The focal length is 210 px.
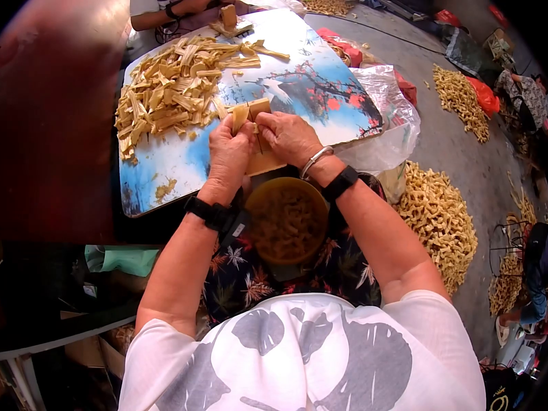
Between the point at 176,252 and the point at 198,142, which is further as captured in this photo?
the point at 198,142

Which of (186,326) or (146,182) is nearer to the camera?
(186,326)

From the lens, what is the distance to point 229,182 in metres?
0.292

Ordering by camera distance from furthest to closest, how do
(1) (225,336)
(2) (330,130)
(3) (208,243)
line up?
1. (2) (330,130)
2. (3) (208,243)
3. (1) (225,336)

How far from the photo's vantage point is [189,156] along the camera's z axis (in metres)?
0.388

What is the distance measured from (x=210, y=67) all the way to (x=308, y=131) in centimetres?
32.2

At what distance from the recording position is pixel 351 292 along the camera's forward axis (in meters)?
0.400

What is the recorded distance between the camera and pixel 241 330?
9.31 inches

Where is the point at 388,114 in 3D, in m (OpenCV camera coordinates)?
(0.388, -0.312, 0.587)

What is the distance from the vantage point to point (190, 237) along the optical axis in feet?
0.866

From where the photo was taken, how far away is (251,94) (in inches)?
16.04

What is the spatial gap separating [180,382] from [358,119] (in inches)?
20.31

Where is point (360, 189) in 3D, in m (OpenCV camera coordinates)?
(0.120, -0.024, 0.278)

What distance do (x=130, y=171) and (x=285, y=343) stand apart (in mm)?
450

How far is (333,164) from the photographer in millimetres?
290

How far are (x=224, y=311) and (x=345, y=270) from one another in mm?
270

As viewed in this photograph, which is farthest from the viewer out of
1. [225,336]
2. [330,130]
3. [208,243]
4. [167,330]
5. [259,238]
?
[259,238]

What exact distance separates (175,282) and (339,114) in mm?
420

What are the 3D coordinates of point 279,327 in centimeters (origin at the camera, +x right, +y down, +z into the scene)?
(0.9, 15.4, 23.6)

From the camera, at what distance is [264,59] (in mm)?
429

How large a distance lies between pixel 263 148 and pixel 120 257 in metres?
0.551

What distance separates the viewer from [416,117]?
1.703 feet

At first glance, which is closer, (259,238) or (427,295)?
(427,295)
